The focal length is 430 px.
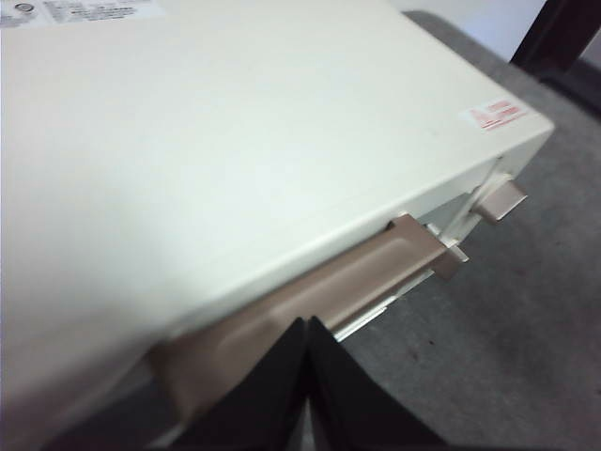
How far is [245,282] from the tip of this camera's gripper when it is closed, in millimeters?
37

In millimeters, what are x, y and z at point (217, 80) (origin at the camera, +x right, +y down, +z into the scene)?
(-47, -76, 222)

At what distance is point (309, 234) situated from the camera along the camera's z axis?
0.558ft

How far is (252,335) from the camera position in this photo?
0.497 ft

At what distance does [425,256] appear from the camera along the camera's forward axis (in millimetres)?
192

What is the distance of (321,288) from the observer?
0.171 m

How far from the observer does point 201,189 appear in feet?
0.563

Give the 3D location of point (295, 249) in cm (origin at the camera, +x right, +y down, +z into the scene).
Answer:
(-0.5, 0.9, 16.4)

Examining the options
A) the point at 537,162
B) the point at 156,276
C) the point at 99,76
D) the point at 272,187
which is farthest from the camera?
the point at 537,162

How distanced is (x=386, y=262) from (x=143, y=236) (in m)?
0.100

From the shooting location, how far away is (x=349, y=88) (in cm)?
24.6

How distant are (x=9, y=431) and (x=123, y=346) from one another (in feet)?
0.119

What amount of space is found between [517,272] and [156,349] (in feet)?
1.443

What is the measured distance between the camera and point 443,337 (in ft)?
1.304

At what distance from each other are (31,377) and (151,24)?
0.656 ft

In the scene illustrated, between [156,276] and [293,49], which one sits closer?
[156,276]

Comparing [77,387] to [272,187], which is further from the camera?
[272,187]

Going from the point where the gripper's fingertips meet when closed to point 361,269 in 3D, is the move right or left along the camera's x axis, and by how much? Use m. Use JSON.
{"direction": "right", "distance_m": 0.022}

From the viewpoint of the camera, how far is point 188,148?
18.5 centimetres

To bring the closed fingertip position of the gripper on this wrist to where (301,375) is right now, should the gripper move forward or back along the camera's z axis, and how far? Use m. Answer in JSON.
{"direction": "back", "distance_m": 0.021}

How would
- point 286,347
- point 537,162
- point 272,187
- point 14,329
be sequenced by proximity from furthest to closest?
point 537,162, point 272,187, point 14,329, point 286,347

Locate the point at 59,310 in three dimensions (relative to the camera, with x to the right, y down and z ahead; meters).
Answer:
(-0.074, 0.025, 0.128)

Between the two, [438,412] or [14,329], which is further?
[438,412]

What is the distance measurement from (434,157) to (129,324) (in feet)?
0.538

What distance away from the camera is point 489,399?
1.204ft

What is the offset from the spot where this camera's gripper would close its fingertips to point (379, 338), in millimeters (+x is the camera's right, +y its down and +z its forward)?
(63, 71, 258)

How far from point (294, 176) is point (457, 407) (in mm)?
273
